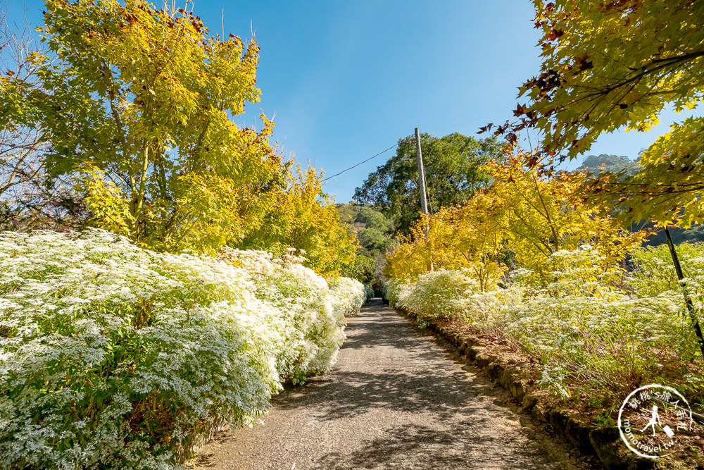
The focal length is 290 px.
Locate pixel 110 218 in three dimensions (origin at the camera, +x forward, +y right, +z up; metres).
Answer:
(3.80, -3.17, 0.22)

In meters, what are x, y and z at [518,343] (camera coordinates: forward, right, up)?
(5.36, 3.07, -2.00)

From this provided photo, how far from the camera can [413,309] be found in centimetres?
1439

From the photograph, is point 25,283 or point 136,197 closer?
point 25,283

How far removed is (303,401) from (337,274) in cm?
830

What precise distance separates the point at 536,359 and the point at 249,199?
19.5 feet

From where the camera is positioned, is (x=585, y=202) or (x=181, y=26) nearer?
(x=585, y=202)

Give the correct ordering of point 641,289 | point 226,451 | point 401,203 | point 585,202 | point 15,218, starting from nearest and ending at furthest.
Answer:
1. point 585,202
2. point 226,451
3. point 641,289
4. point 15,218
5. point 401,203

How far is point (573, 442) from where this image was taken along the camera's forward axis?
2.76 metres

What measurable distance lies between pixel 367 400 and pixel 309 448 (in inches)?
55.7

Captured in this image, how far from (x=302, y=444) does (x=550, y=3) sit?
4.74m

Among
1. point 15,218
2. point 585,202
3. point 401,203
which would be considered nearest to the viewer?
point 585,202

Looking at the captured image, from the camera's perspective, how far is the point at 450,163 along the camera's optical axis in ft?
67.8

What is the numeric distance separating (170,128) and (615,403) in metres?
6.52

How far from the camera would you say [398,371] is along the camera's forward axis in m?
5.70

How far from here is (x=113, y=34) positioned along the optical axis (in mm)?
4203

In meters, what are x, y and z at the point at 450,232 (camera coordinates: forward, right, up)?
(9.70, 3.28, 0.09)

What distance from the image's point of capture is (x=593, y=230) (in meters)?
5.31

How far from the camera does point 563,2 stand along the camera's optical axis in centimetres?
211

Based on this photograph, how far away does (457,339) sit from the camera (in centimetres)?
706

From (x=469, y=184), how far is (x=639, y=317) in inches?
787

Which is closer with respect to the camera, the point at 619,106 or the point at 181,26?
the point at 619,106

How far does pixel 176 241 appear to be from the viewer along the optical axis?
15.3 feet
